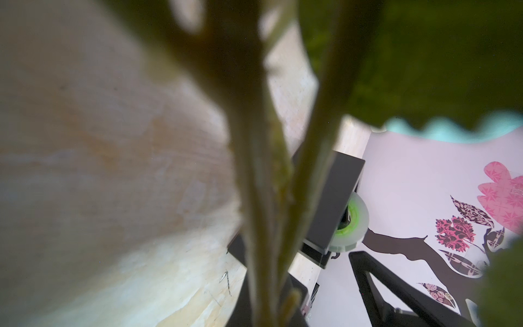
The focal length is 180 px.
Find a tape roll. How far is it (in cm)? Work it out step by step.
Location: (349, 235)
Endpoints: (342, 251), (363, 201)
Size in pixels = √((363 − 342)² + (251 − 201)²) = 54 px
True size ≈ 4.1 cm
Depth = focal length × true size / size in pixels = 180 × 4.1 / 54 = 13.7 cm
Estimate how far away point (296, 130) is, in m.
0.159
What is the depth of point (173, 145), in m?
0.075
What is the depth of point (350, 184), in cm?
14.5
